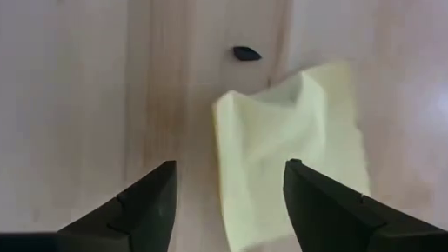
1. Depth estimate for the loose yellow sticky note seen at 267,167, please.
13.1 cm
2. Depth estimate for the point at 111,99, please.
11.9 cm
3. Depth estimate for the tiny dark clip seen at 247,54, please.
12.6 cm
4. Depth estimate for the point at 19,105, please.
11.2 cm
